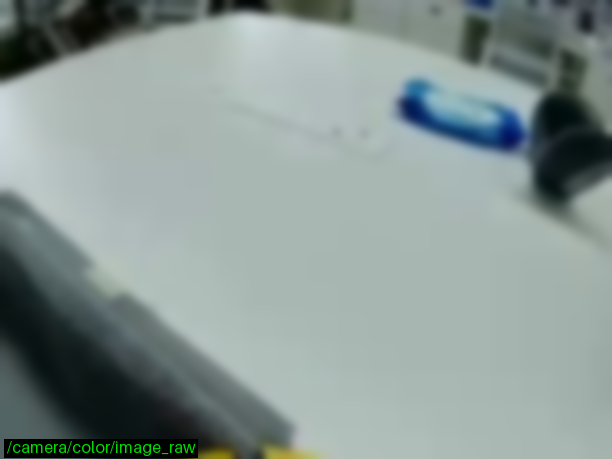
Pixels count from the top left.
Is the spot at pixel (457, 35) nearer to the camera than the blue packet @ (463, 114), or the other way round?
blue packet @ (463, 114)
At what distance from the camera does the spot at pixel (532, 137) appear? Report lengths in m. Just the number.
0.476
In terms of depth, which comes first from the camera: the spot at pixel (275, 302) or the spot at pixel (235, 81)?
spot at pixel (275, 302)
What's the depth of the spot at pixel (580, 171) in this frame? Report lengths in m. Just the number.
0.354
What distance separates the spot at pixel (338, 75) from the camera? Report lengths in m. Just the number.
0.634
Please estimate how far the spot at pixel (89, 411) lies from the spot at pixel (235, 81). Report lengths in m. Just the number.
0.516
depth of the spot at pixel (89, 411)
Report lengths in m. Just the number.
0.178
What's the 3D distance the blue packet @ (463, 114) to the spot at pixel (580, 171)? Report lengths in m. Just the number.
0.185
